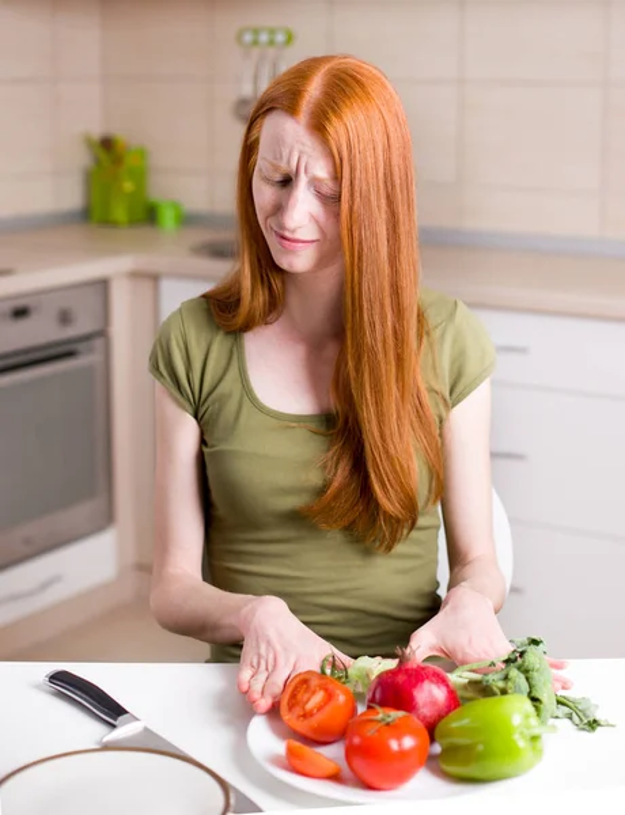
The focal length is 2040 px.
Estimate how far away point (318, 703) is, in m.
1.71
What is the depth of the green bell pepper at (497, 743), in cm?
163.3
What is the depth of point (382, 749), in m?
1.63
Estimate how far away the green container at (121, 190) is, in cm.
492.3
